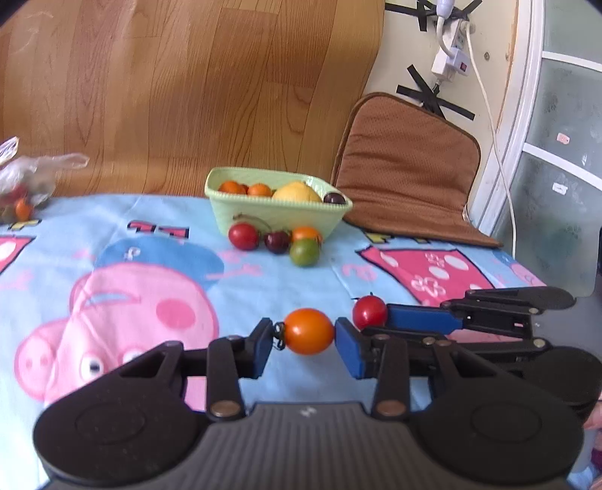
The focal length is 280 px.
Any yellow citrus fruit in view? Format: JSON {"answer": true}
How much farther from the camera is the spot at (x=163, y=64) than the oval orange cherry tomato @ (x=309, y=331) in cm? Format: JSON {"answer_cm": 15.7}
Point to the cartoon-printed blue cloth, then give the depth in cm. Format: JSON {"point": [113, 241], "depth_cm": 23.9}
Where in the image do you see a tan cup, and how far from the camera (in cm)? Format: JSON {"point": null, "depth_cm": null}
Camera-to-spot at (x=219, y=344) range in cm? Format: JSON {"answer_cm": 9.3}
